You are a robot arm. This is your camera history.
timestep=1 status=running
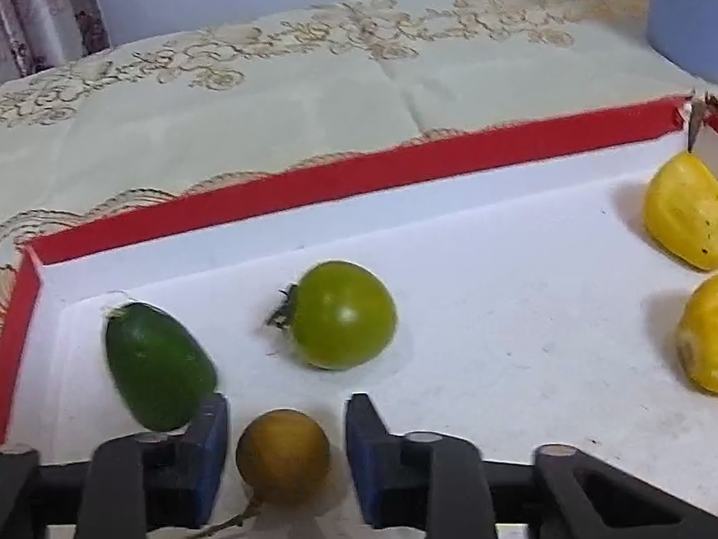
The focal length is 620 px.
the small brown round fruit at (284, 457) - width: 26 mm
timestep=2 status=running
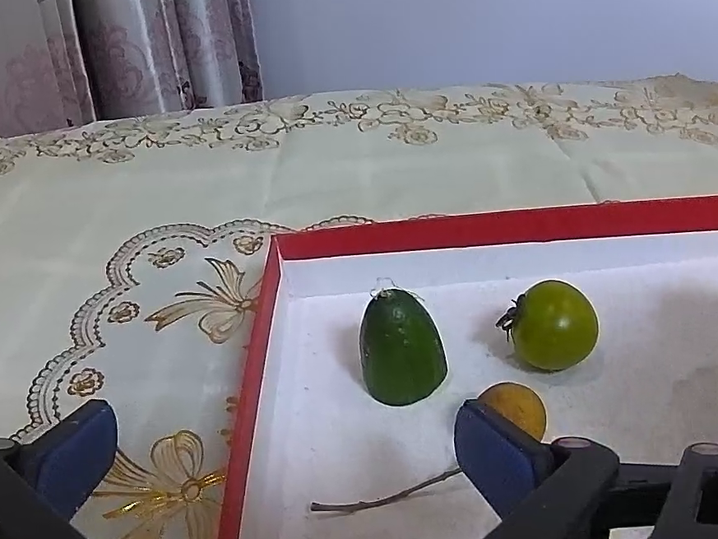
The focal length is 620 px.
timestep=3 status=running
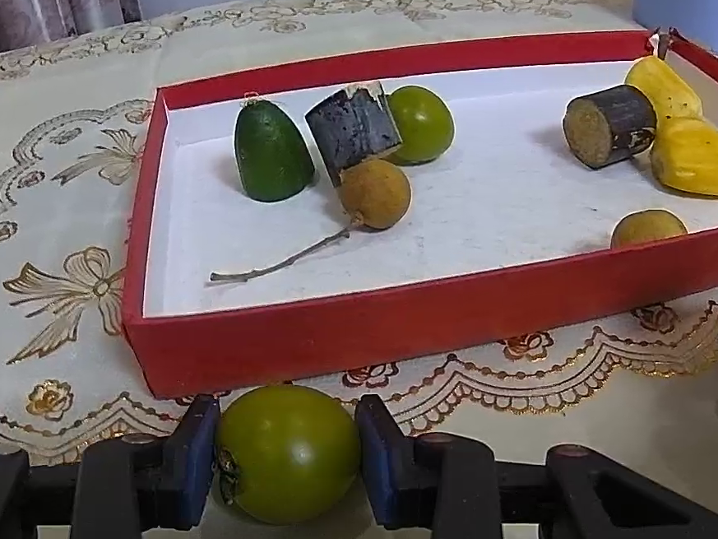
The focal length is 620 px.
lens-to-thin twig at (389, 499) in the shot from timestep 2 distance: 194 mm
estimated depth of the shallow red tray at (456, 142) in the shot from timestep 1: 245 mm
